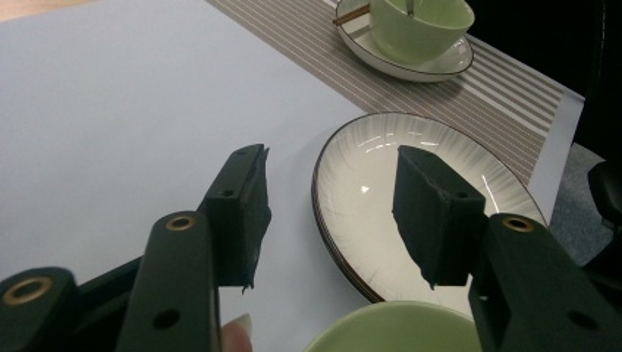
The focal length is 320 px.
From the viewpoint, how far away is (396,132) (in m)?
0.282

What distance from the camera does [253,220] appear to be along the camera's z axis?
0.089m

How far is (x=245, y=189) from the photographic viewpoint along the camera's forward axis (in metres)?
0.083

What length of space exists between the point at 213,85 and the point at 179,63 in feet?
0.144

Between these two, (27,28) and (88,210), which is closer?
(88,210)

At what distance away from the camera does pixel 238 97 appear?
30.4 centimetres

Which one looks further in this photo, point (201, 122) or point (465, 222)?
point (201, 122)

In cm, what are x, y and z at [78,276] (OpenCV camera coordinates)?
(-13.6, 6.0, 18.5)

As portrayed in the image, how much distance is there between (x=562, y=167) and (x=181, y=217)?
0.417m

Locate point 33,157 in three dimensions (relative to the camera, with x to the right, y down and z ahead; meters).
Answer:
(-0.196, -0.012, 0.223)

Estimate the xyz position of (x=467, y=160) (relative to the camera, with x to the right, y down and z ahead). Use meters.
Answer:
(0.141, -0.013, 0.281)

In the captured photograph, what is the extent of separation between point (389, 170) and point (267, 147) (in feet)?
0.350

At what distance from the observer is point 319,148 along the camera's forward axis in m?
0.287

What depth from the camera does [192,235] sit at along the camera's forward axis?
0.070m

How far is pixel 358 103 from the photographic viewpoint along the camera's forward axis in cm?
33.8

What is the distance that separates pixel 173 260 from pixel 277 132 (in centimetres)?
23.2

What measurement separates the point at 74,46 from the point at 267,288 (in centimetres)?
29.2

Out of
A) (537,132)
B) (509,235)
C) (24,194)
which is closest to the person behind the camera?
(509,235)

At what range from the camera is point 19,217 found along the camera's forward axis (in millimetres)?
197

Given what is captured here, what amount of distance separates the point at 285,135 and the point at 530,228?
9.18 inches

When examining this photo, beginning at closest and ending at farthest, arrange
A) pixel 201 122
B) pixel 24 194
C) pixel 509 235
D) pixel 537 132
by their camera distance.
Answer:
pixel 509 235 → pixel 24 194 → pixel 201 122 → pixel 537 132

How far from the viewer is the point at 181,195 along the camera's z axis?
0.755 feet

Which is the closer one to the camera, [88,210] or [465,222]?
[465,222]
